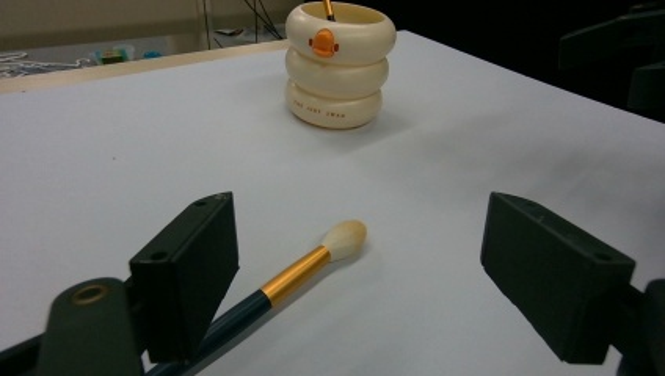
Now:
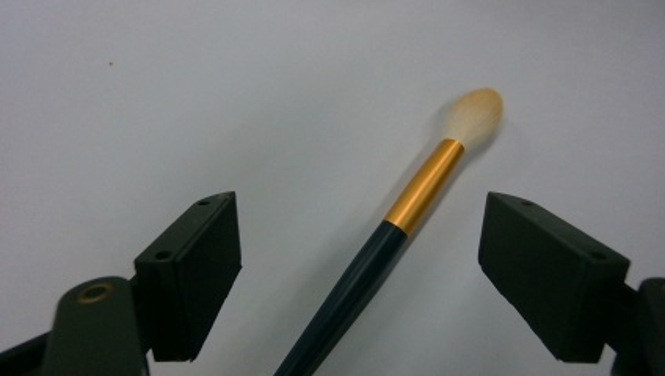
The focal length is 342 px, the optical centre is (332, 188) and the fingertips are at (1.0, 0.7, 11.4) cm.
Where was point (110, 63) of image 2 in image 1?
[114, 158]
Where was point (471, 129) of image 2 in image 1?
[336, 241]
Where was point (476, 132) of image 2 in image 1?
[340, 244]
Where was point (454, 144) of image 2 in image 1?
[323, 249]
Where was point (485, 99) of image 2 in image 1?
[352, 225]
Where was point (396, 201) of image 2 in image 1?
[273, 278]
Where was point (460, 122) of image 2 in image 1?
[331, 237]
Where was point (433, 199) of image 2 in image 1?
[301, 286]
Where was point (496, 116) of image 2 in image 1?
[359, 238]
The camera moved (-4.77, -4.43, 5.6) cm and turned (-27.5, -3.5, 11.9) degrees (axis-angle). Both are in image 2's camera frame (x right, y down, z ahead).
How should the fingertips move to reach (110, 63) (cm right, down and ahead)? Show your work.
Same point in image 1: (114, 158)
Lens distortion: small
With the camera's turn undone = (114, 158) rotated by (27.5, 3.5, -11.9) degrees = (96, 30)
Parallax in y = 30 - 63 = -33 px
Pixels from centre = 30 - 188 = -158 px
Depth = (focal length * move down - pixels from centre * move ahead) / parallax = (342 * (-4.43) - (-158) * 5.6) / (-33) = (-1515.06 - (-884.8)) / (-33) = -630.26 / (-33) = 19.1 cm
Right of the camera: about -12.5 cm
Down from the camera: about -7.1 cm
Offset = (right, down, depth) - fingertips = (-12.5, -7.1, 19.1) - (1.0, 0.7, 11.4) = (-13.5, -7.8, 7.7) cm
Would closing now pinch that exact spot? no
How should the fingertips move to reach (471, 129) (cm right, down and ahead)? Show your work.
Same point in image 1: (336, 241)
Lens distortion: small
With the camera's turn undone = (336, 241) rotated by (27.5, 3.5, -11.9) degrees = (351, 69)
Parallax in x = 351 - 471 = -120 px
Pixels from centre = 351 - 332 = 19 px
Depth = (focal length * move right - pixels from centre * move ahead) / parallax = (342 * (-4.77) - 19 * 5.6) / (-120) = (-1631.34 - 106.4) / (-120) = -1737.74 / (-120) = 14.5 cm
Right of the camera = (x - centre x) * depth / focal length = (471 - 332) * 14.5 / 342 = 5.9 cm
Down from the camera = (y - centre y) * depth / focal length = (129 - 188) * 14.5 / 342 = -2.5 cm
Offset = (right, down, depth) - fingertips = (5.9, -2.5, 14.5) - (1.0, 0.7, 11.4) = (4.9, -3.2, 3.1) cm
Would closing now pinch that exact spot? no
